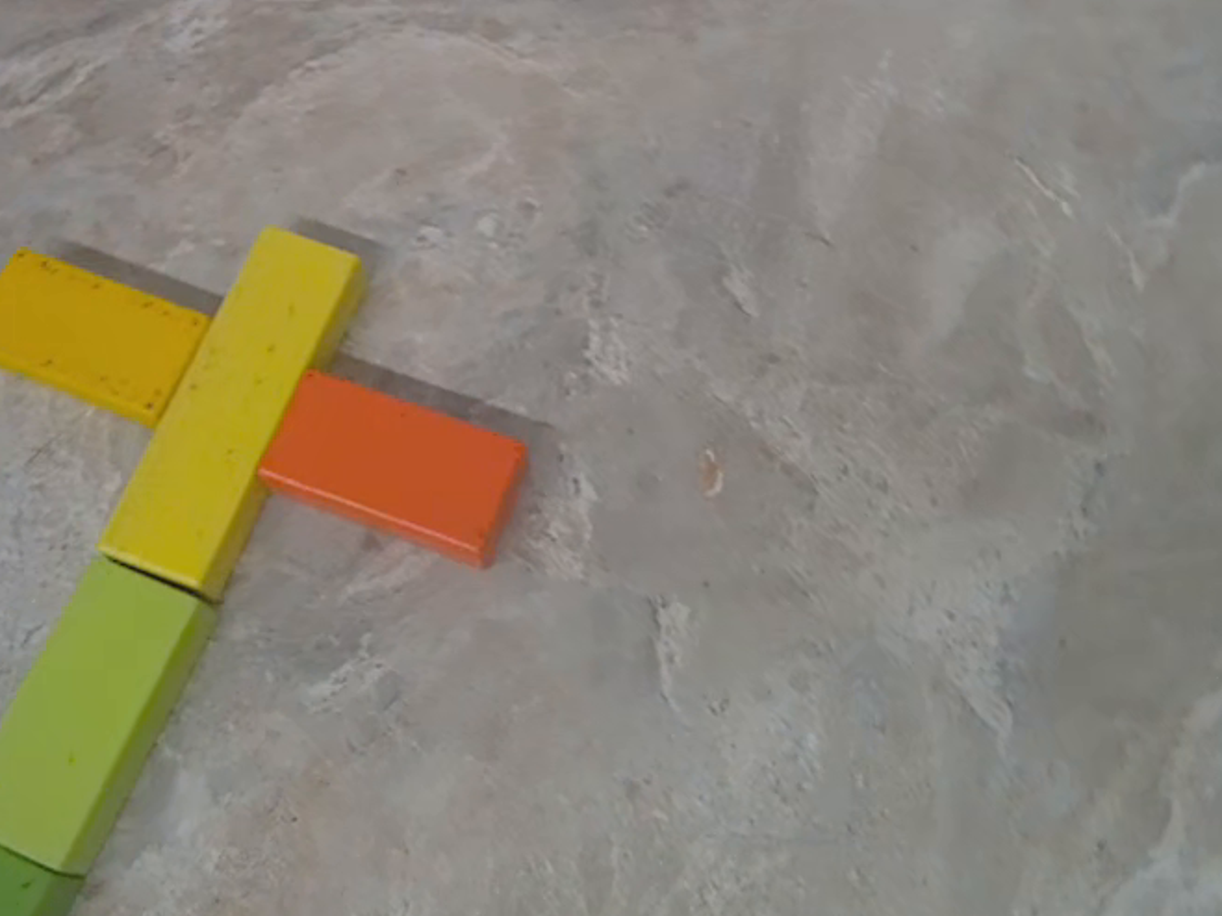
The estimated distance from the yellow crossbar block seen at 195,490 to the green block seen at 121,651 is 1.5 inches.
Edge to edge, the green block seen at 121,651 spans 1.3 inches.
